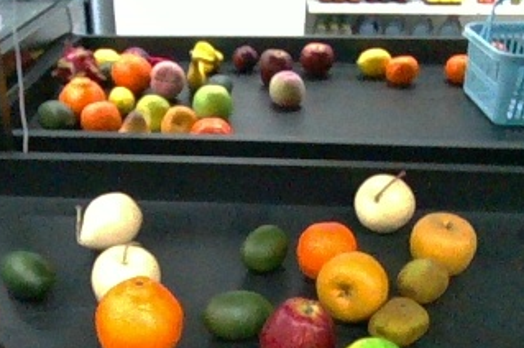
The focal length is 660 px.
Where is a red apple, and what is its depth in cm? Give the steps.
Pixel: (296, 338)
Edges: (260, 339), (335, 339)
Size in pixels = 335 - 260 = 75 px
Actual size: about 7.9 cm
Depth = focal length * actual size / size in pixels = 660 * 7.9 / 75 = 69.5 cm
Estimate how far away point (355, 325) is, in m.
0.79
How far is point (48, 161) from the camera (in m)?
1.05
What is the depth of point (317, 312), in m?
0.69
